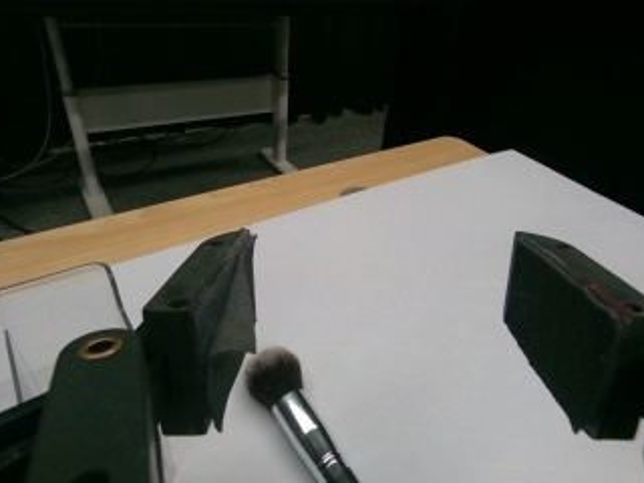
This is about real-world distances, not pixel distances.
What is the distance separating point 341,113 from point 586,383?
8.392 feet

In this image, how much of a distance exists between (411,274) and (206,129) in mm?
2044

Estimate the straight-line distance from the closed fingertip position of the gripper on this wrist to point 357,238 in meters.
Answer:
0.287

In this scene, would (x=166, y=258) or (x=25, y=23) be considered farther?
(x=25, y=23)

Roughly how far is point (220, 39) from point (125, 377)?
5.881 feet

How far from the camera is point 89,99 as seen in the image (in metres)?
1.488

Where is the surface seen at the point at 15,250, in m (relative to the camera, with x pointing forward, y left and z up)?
(0.382, 0.262, -0.008)

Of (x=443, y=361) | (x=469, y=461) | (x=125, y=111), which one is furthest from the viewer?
(x=125, y=111)

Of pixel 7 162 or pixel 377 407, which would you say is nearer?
pixel 377 407

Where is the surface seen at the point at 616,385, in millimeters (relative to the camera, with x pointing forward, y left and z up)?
(68, -47, -23)

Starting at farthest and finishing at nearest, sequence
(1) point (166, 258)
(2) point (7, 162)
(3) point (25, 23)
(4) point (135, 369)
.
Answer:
(2) point (7, 162), (3) point (25, 23), (1) point (166, 258), (4) point (135, 369)

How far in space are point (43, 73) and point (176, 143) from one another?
71.4 centimetres

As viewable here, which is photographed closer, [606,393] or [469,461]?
[606,393]

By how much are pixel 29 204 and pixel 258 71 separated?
38.82 inches

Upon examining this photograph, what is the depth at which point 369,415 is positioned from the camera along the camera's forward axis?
25.8 cm

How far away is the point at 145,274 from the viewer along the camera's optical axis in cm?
33.8

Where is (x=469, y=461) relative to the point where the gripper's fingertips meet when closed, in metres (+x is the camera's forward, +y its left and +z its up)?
(0.127, -0.069, -0.116)

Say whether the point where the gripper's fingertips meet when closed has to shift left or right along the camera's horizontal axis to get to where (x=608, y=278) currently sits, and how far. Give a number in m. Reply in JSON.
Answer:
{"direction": "right", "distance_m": 0.038}

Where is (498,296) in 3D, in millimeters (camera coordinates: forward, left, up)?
(352, -144, -45)

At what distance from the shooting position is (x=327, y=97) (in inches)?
93.48

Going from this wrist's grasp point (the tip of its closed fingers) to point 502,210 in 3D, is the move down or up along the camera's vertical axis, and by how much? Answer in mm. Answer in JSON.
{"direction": "up", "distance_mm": 41}

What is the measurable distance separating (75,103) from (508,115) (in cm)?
130.9

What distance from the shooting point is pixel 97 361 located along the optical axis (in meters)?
0.065

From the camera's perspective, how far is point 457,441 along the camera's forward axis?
0.816 feet

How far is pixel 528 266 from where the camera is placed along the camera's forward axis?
0.301 feet

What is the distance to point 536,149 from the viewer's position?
0.997 metres

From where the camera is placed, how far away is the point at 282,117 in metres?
1.795
